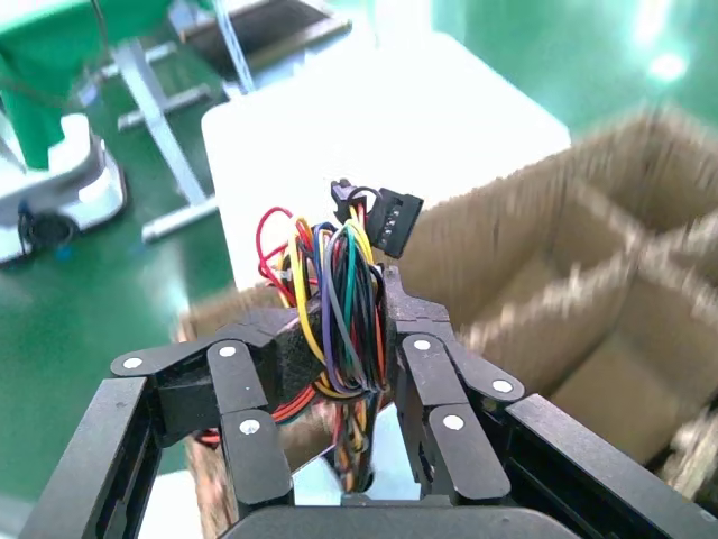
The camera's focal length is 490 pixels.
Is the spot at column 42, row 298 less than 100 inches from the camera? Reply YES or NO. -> YES
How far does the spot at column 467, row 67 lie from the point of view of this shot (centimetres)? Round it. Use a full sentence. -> The spot at column 467, row 67 has a depth from the camera of 91 centimetres.
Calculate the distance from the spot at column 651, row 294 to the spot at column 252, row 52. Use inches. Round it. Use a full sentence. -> The distance of the spot at column 651, row 294 from the spot at column 252, row 52 is about 63 inches.
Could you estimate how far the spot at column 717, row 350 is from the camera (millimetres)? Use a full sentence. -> From the lens, the spot at column 717, row 350 is about 285 millimetres away.
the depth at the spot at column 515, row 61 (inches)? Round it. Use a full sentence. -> The depth of the spot at column 515, row 61 is 86 inches.
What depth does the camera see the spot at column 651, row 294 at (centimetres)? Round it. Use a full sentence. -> From where the picture was taken, the spot at column 651, row 294 is about 32 centimetres away.
